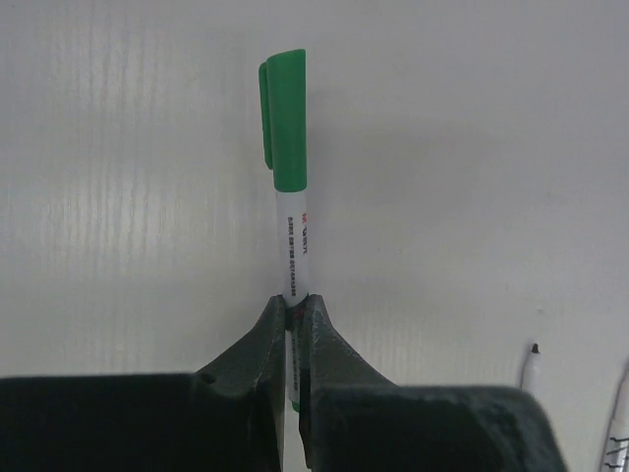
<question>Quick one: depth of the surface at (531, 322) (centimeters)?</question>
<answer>19.1 cm.</answer>
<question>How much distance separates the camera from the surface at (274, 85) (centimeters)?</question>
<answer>10.6 cm.</answer>
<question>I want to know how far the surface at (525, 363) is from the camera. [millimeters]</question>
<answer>192 mm.</answer>
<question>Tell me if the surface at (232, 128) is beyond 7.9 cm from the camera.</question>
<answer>Yep.</answer>
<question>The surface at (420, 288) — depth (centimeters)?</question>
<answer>17.6 cm.</answer>
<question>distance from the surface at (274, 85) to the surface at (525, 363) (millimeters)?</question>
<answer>179 mm.</answer>
